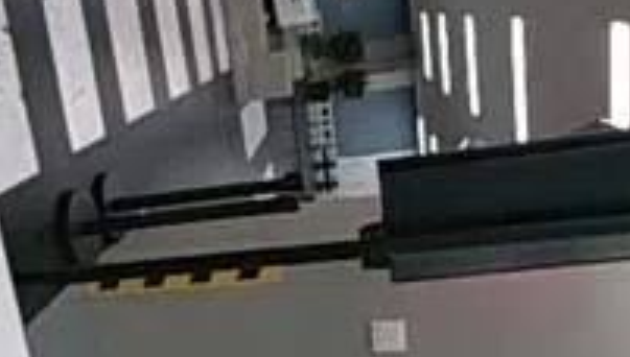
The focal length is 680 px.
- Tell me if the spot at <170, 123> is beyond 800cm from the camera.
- Nope.
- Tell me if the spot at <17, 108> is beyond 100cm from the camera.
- Yep.
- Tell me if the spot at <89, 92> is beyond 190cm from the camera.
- Yep.
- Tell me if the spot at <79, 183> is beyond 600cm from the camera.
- Nope.
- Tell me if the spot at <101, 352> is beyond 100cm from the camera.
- Yep.
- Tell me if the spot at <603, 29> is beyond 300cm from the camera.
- Yep.
